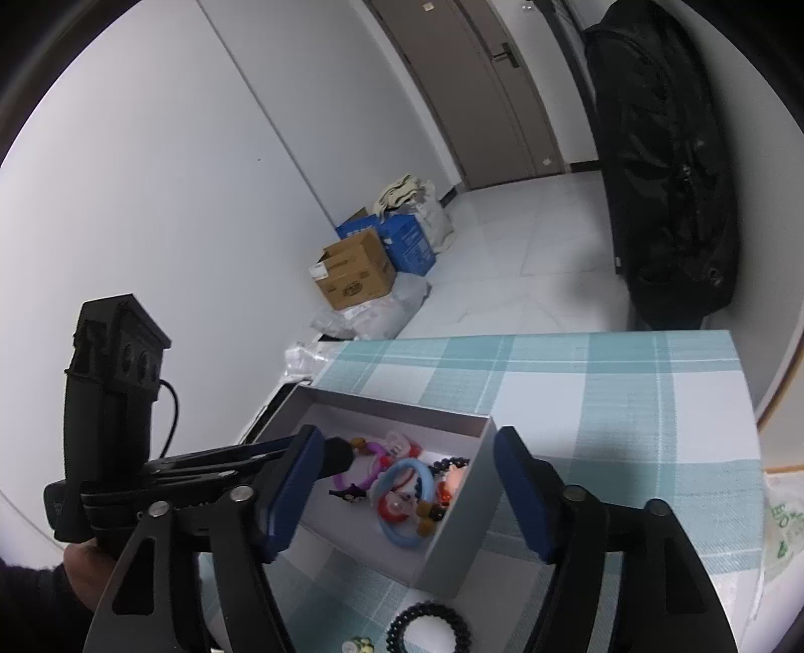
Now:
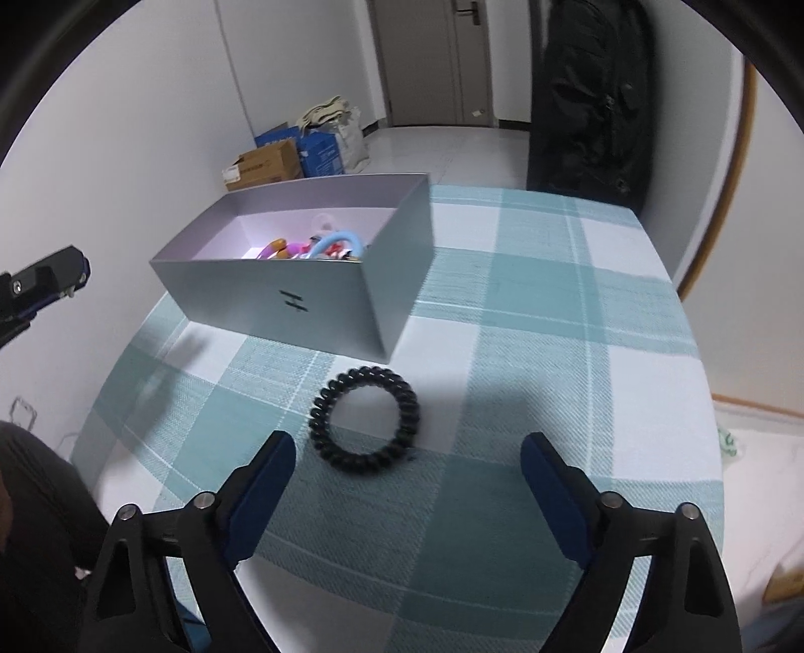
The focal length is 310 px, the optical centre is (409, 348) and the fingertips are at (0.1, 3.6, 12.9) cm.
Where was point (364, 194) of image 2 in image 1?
[431, 420]
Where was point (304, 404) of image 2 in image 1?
[385, 618]
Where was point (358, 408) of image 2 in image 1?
[425, 631]
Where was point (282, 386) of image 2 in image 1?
[368, 598]
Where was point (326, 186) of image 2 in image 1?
[396, 405]
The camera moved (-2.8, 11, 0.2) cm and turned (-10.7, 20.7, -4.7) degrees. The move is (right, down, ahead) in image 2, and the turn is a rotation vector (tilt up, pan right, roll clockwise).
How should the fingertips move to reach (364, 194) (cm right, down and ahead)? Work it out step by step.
Same point in image 1: (431, 420)
Lens distortion: too large to triangulate
Estimated depth ≈ 18.5 cm
Right of the camera ≈ -3.0 cm
Down from the camera ≈ -10.2 cm
Offset = (right, down, depth) - fingertips = (-3.0, -10.2, 18.5) - (0.1, 3.6, 12.9) = (-3.1, -13.8, 5.6) cm
Between the fingers? no
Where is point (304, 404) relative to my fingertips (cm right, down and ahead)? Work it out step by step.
Same point in image 1: (385, 618)
Lens distortion: too large to triangulate
Estimated depth ≈ 14.8 cm
Right of the camera ≈ -5.3 cm
Down from the camera ≈ 2.8 cm
Offset = (right, down, depth) - fingertips = (-5.3, 2.8, 14.8) - (0.1, 3.6, 12.9) = (-5.4, -0.8, 1.9) cm
Between the fingers? no
